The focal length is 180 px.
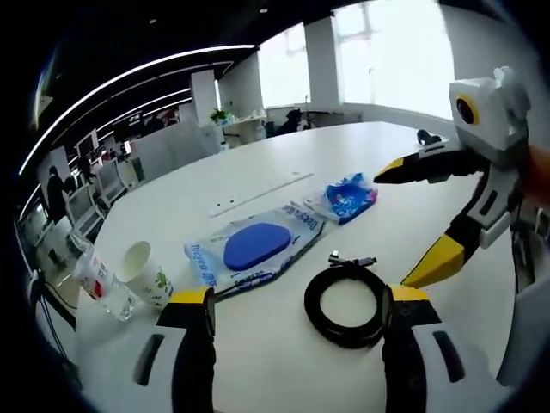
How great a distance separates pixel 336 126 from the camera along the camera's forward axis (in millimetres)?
1209

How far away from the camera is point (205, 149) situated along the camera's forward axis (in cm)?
104.0

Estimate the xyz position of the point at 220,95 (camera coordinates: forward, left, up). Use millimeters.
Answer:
(5219, 2619, 4239)

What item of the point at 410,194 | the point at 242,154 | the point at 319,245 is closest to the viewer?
the point at 319,245

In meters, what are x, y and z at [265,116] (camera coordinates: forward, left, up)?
(2.682, 0.440, 1.571)

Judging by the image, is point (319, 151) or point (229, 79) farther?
point (229, 79)

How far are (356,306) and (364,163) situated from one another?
1.578 ft

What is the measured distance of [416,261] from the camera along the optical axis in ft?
0.71

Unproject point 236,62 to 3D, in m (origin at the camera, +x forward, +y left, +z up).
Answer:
(3.820, 1.651, 4.411)

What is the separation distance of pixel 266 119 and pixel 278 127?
0.40 meters

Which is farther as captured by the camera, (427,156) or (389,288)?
(427,156)

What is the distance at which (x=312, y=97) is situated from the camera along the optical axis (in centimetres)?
270.1

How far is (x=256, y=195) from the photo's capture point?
42.3cm

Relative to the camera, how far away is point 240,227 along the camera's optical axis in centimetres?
30.2

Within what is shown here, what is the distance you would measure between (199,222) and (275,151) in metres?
0.50

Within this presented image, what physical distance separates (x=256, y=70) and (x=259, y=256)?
4857mm

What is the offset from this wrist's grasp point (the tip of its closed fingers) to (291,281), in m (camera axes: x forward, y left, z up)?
(0.100, -0.001, -0.039)

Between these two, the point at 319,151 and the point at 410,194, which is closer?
the point at 410,194

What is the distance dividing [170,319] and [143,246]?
0.603 ft

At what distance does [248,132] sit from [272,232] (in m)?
3.78

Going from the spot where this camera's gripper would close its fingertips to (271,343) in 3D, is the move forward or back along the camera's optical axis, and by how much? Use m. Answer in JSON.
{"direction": "forward", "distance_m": 0.031}

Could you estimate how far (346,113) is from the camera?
2.05 metres

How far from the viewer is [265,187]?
0.46 meters

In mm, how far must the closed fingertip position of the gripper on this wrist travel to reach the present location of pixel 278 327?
91

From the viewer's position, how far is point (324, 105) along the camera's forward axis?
259.3 centimetres

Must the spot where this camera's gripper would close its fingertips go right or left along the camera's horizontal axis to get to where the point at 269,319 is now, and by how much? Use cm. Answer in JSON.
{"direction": "left", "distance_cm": 2.4}

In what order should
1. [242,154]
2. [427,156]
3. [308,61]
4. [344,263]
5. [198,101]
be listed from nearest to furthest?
[427,156], [344,263], [242,154], [308,61], [198,101]
